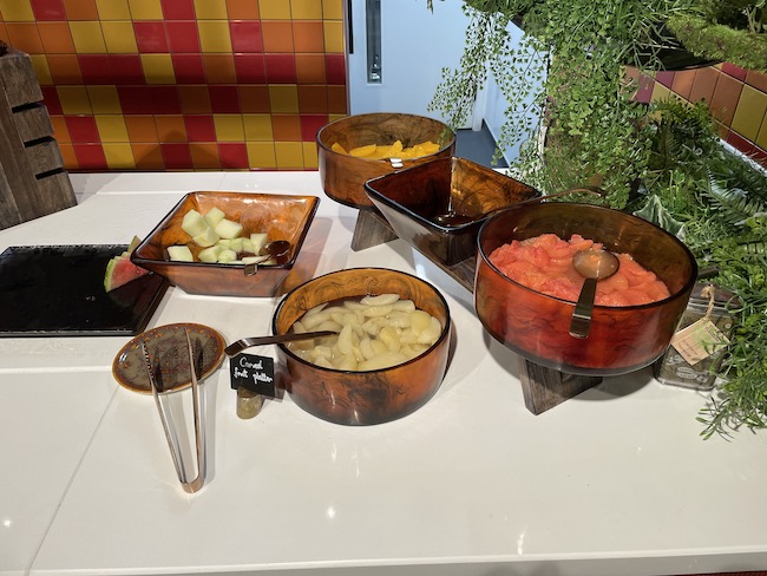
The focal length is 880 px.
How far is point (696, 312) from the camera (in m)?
1.210
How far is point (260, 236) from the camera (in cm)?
155.9
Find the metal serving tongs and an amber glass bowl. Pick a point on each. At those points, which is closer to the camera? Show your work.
Metal serving tongs: pixel (172, 432), depth: about 123.0 cm
Amber glass bowl: pixel (555, 315), depth: about 108.9 cm
Comparison: 108.9 < 123.0
Closer: amber glass bowl
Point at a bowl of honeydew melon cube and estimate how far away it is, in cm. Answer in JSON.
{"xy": [225, 241], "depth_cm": 156.1}
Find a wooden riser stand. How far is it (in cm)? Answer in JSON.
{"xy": [463, 272], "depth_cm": 132.7}
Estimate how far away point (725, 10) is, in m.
1.102
